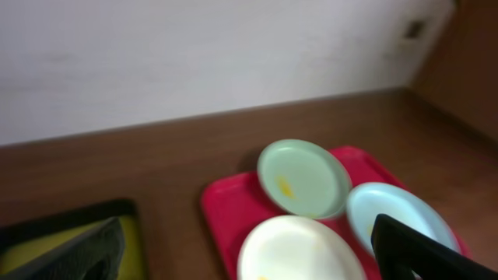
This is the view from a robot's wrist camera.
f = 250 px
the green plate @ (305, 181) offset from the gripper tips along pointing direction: 0.358m
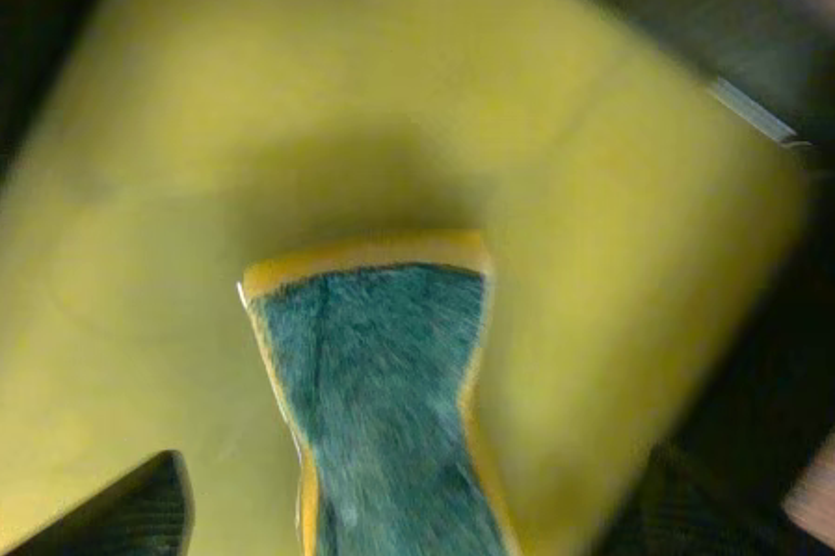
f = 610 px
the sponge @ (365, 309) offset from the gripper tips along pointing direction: 0.037m
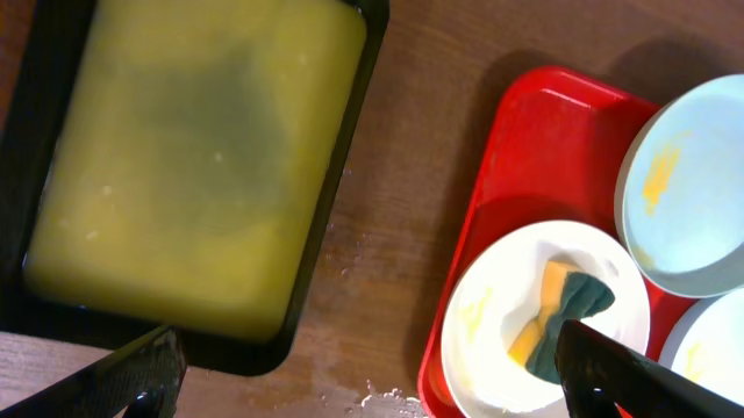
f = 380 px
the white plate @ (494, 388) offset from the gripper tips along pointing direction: 0.147m
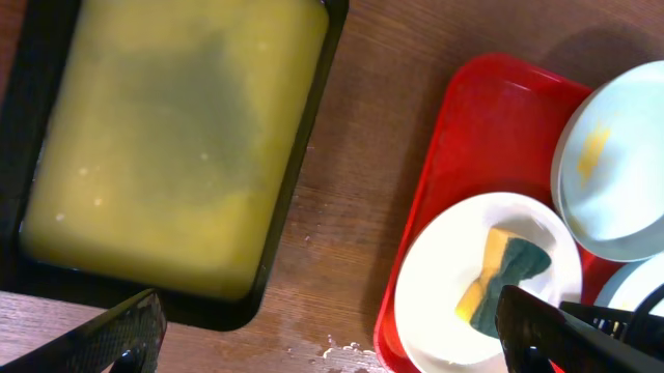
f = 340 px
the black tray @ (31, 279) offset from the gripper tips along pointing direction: 0.108m
